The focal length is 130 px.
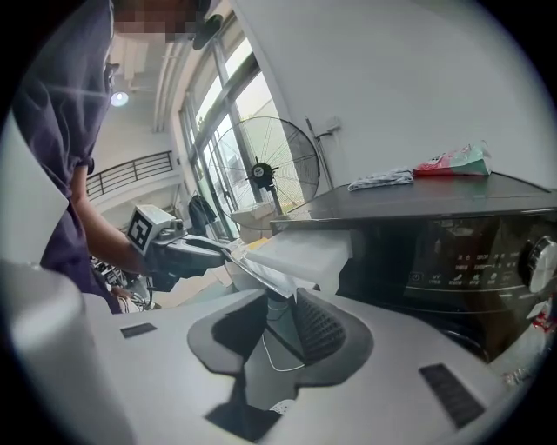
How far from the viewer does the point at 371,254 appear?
162mm

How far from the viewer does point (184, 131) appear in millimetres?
3168

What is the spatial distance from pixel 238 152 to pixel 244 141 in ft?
0.774

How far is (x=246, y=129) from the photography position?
62.61 inches

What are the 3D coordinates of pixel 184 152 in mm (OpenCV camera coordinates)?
(-3020, -2272, 3343)

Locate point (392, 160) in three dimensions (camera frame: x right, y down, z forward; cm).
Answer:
(67.1, -37.8, 59.4)

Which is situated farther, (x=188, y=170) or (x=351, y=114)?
(x=188, y=170)

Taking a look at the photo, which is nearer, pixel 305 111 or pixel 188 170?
pixel 305 111

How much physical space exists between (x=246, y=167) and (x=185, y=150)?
10.465 feet

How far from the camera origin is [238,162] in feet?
6.792

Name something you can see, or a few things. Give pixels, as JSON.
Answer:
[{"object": "thin panel", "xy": [260, 273]}]

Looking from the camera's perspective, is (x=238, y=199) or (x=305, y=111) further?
(x=238, y=199)

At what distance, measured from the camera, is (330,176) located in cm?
83.9

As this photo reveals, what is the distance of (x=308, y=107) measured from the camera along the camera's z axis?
2.500ft

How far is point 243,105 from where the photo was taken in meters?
1.530

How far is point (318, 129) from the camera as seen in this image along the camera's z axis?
79.7 centimetres

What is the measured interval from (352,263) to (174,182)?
5745mm

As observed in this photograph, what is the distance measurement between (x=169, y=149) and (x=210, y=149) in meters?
3.227
